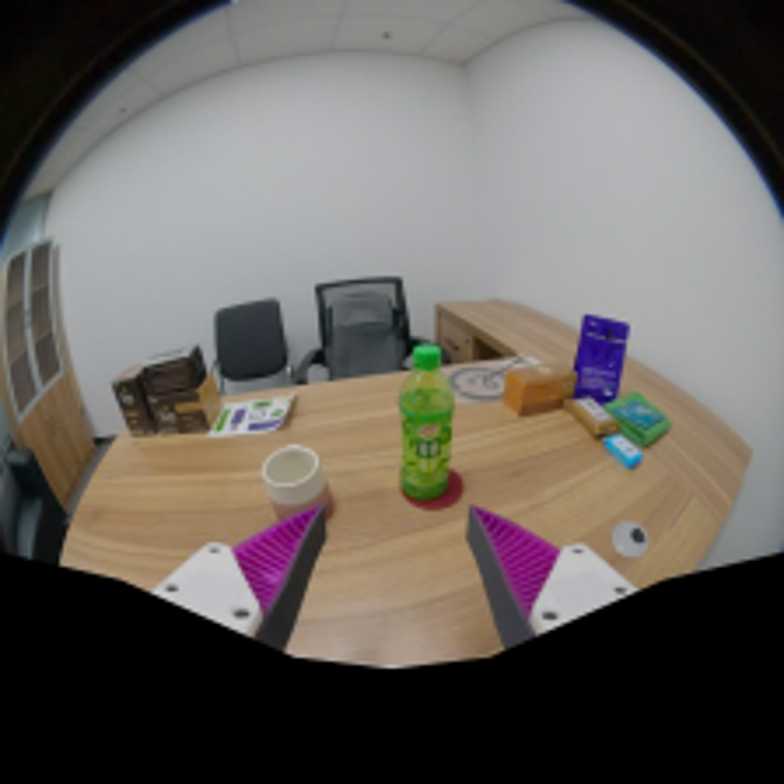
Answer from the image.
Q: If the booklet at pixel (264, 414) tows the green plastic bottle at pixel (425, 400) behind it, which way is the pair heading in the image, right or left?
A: left
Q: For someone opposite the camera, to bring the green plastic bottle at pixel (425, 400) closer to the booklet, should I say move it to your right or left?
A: right
